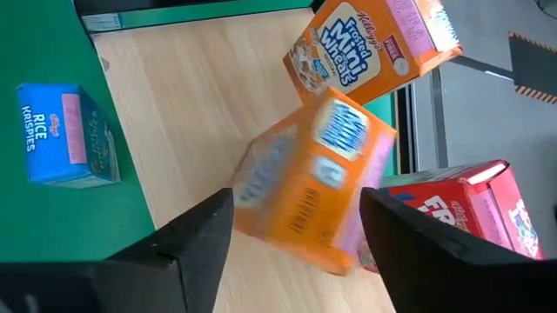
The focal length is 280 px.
### Guess how far the shelf at (200, 103) is from the lens.
229 millimetres, roughly.

### Estimate, in the real 3D scene, the distance from the shelf at (200, 103) to the point at (203, 129).
Just about 21 millimetres.

### Can you see whether the point at (199, 164) or the point at (522, 59) is farther from the camera?
Farther: the point at (522, 59)

### Along the viewing direction, how far away is the point at (100, 165)?
It's about 253 millimetres away.

### the depth at the point at (203, 129)?
I'd say 226 millimetres.

### From the viewpoint of this shot, is the point at (68, 40) under 150 millimetres away? Yes or no?
No

### how far between the point at (68, 40) and the point at (167, 112)
Around 229 millimetres, point to point.

### How far off is the point at (298, 60) from the point at (199, 164)?
~120 millimetres

